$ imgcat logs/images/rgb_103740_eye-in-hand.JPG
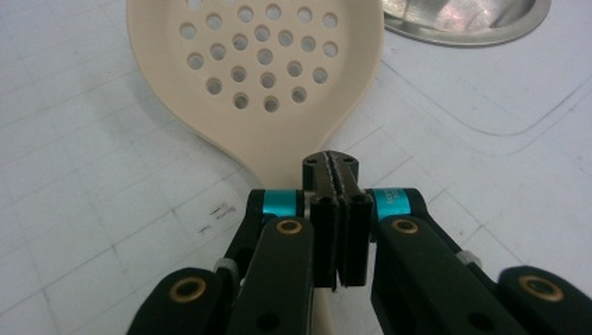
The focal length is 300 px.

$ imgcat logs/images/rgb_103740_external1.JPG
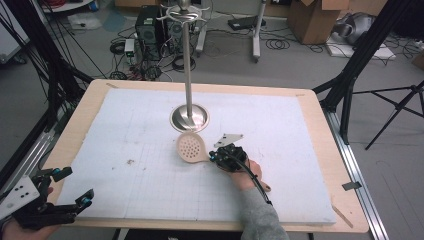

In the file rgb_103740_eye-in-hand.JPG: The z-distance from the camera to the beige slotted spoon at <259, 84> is 5 inches.
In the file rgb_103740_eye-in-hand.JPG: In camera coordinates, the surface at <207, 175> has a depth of 5 inches.
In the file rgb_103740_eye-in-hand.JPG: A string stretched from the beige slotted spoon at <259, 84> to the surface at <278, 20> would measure 1 inch.
